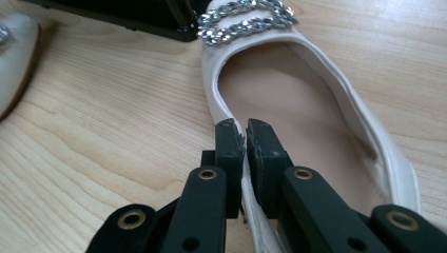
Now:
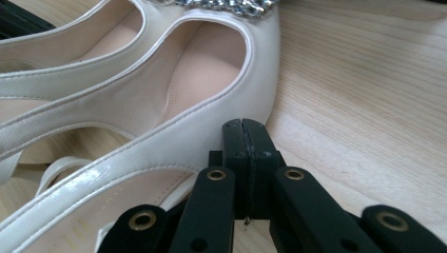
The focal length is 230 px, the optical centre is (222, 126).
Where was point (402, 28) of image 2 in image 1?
[162, 60]
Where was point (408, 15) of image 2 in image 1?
[166, 50]
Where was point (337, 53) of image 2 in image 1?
[124, 81]
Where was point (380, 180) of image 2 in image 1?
[137, 167]
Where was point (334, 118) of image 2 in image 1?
[117, 129]
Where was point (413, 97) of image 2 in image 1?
[162, 107]
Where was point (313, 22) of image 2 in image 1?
[113, 60]
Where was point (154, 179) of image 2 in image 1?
out of view
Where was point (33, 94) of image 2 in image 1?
out of view
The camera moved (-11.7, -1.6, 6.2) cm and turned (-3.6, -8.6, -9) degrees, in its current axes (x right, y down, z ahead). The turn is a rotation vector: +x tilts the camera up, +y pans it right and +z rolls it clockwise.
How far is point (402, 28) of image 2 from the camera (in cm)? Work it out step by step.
Same point in image 1: (162, 60)
Lens distortion: small
Corrected for the turn = (162, 60) rotated by (3.6, 8.6, 9) degrees = (209, 40)
Shift in x = 209 − 402 = -193 px
Pixels from centre = 209 − 222 = -13 px
Depth = (focal length × move right − pixels from centre × move ahead) ÷ shift = (230 × (-11.7) − (-13) × 6.2) ÷ (-193) = (-2691 − (-80.6)) ÷ (-193) = -2610.4 ÷ (-193) = 13.5 cm
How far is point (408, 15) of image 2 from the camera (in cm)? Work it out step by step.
Same point in image 1: (166, 50)
Lens distortion: small
Corrected for the turn = (166, 50) rotated by (3.6, 8.6, 9) degrees = (214, 30)
Shift in x = 214 − 408 = -194 px
Pixels from centre = 214 − 222 = -8 px
Depth = (focal length × move right − pixels from centre × move ahead) ÷ shift = (230 × (-11.7) − (-8) × 6.2) ÷ (-194) = (-2691 − (-49.6)) ÷ (-194) = -2641.4 ÷ (-194) = 13.6 cm
